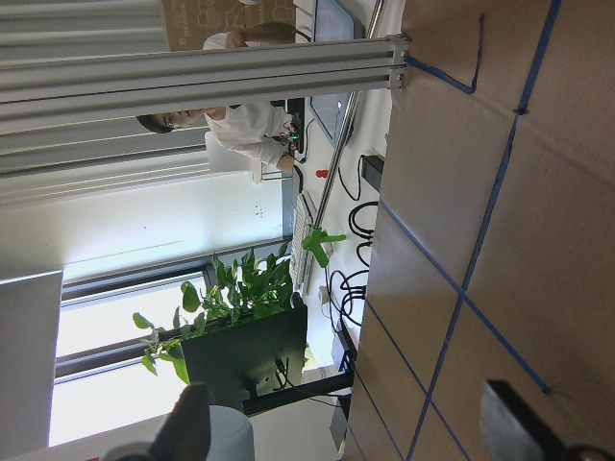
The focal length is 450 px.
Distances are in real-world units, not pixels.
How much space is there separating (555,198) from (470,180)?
0.405 feet

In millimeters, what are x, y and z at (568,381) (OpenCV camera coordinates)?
(262, 153, 450)

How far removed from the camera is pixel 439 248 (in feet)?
2.041

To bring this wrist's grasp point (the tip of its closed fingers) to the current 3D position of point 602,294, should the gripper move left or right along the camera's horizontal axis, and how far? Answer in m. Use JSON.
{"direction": "right", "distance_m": 0.247}

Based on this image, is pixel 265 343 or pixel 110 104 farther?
pixel 265 343

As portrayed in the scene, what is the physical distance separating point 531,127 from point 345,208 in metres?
0.707

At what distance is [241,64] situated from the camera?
1.725 feet

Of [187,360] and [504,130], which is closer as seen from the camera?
[504,130]

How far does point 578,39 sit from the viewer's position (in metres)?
0.369

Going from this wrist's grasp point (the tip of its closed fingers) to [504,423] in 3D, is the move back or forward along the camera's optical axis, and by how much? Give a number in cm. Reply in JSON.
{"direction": "back", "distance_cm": 3.3}

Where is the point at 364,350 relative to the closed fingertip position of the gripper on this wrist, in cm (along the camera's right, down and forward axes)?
(10.9, 20.4, 81.6)

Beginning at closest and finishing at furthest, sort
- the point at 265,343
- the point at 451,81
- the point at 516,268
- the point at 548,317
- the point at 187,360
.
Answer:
1. the point at 548,317
2. the point at 516,268
3. the point at 451,81
4. the point at 187,360
5. the point at 265,343

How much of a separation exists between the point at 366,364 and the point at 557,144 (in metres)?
0.691

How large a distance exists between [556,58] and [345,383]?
1.034 meters

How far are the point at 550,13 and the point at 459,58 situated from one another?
0.126 metres

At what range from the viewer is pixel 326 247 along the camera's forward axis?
4.155ft

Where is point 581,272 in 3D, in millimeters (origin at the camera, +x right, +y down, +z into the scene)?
(250, 38, 409)

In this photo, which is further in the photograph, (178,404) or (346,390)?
(346,390)

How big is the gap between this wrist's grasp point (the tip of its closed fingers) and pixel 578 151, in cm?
34.4

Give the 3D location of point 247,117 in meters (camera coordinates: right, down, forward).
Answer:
(-0.228, -0.415, 1.641)

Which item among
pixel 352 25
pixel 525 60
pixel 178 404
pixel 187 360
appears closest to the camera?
pixel 178 404

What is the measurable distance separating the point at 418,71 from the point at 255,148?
122.9cm

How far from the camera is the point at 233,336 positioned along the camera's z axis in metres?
1.074

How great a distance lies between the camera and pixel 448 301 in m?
0.626

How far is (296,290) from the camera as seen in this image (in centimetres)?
169.9

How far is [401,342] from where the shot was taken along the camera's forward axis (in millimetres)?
797

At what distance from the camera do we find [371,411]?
1.013 metres
